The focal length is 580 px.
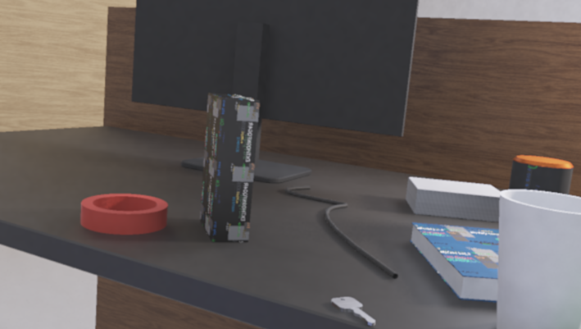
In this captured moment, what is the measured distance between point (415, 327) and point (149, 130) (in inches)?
48.86

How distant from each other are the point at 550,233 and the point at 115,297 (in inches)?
59.18

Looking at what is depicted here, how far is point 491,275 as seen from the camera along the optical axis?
558mm

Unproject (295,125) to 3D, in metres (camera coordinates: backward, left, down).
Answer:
(-1.394, -0.011, -0.092)

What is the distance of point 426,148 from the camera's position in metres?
1.258

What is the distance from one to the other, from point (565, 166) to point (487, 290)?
0.948ft

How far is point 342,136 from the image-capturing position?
1342 millimetres

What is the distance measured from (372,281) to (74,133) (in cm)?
108.7

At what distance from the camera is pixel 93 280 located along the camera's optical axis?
8.129ft

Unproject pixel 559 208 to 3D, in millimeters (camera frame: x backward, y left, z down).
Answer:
(-504, -229, 38)

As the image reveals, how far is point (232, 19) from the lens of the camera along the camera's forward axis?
1.123 m

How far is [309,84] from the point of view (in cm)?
106.3

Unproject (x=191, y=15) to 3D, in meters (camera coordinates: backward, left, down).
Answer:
(-1.165, 0.199, -0.299)

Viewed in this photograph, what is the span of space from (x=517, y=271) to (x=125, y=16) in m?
1.389

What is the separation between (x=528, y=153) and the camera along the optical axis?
3.834ft

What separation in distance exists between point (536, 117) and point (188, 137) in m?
0.845

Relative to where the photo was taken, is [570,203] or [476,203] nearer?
[570,203]

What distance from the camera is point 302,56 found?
1064mm

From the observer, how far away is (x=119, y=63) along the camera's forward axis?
1.622 m
